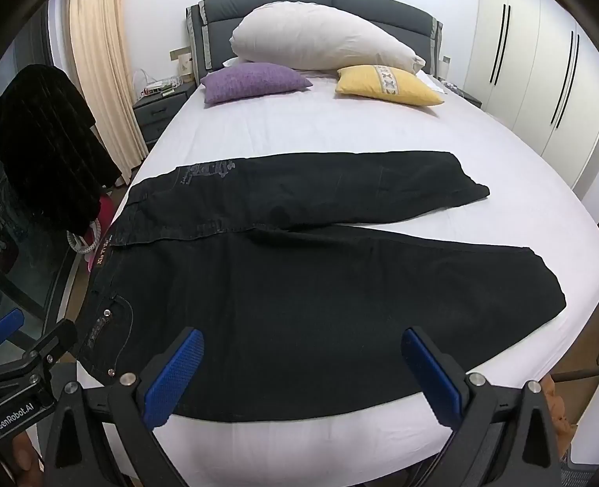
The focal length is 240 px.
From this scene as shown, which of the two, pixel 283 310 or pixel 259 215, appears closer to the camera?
pixel 283 310

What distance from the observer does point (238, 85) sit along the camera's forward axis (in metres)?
0.754

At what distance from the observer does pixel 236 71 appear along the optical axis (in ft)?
2.518

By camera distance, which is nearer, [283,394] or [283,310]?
[283,394]

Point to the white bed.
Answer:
(340, 127)

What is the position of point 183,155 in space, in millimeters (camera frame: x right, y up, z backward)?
(-260, 201, -480)

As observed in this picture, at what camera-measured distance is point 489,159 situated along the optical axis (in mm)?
575

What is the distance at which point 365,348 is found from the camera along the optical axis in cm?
22.4

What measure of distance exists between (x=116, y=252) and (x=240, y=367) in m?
0.260

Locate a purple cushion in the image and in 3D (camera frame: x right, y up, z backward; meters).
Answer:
(254, 81), at (-0.175, 0.615, -0.765)

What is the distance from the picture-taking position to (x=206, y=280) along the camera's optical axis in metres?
0.271

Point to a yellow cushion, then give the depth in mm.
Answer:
(388, 85), 801 mm

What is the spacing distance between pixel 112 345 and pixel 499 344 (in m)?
0.479

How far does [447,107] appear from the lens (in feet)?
3.143

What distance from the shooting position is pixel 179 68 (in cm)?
159.1

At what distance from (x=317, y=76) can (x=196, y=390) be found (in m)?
1.376

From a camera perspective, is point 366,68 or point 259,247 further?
point 366,68

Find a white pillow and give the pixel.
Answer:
(320,40)

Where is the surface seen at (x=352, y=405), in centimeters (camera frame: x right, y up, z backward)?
(4.9, -15.0, -18.6)

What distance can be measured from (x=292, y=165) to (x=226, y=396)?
0.375m

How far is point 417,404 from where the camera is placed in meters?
0.182
